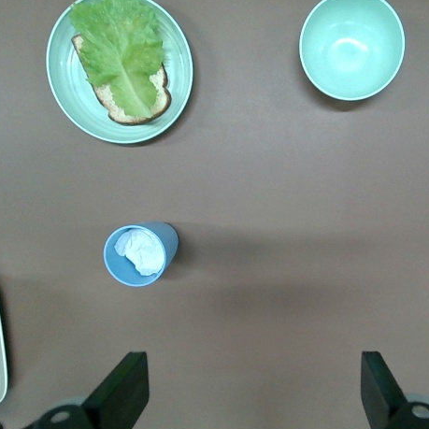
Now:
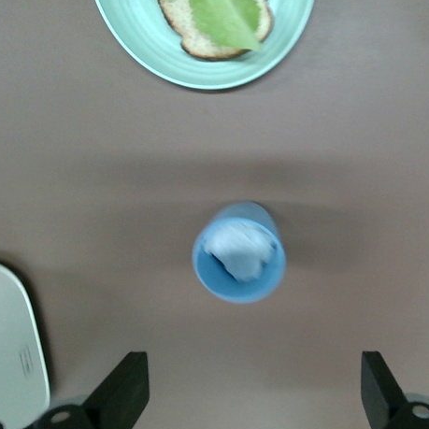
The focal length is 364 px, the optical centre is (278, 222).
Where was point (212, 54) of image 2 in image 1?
[130, 121]
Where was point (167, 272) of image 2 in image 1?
[104, 279]
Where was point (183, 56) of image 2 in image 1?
[111, 123]
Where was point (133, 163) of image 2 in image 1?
[78, 196]
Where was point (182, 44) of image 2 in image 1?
[109, 115]
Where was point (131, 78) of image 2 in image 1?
[78, 137]
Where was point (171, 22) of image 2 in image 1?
[102, 102]
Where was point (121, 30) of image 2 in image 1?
[69, 107]
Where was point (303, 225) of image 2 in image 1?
[204, 240]
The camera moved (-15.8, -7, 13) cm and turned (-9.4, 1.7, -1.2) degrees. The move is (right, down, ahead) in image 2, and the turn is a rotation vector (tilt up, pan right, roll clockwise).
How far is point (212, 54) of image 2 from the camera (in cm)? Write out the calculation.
Match in image 1: (130, 121)
Lens distortion: small
Without the rotation = (130, 121) rotated by (9.4, -1.7, 1.2) degrees = (110, 48)
Disparity in x = 110 - 212 = -102 px
Pixels from centre = 110 - 278 = -168 px
Depth = (focal length × move right - pixels from centre × move ahead) / disparity = (364 × (-15.8) - (-168) × 13) / (-102) = (-5751.2 - (-2184)) / (-102) = -3567.2 / (-102) = 35.0 cm
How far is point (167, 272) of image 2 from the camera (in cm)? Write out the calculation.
Match in image 1: (104, 279)
Lens distortion: small
Without the rotation = (104, 279) rotated by (9.4, -1.7, 1.2) degrees = (92, 215)
Disparity in x = 92 - 167 = -75 px
Pixels from centre = 92 - 278 = -186 px
Depth = (focal length × move right - pixels from centre × move ahead) / disparity = (364 × (-15.8) - (-186) × 13) / (-75) = (-5751.2 - (-2418)) / (-75) = -3333.2 / (-75) = 44.4 cm
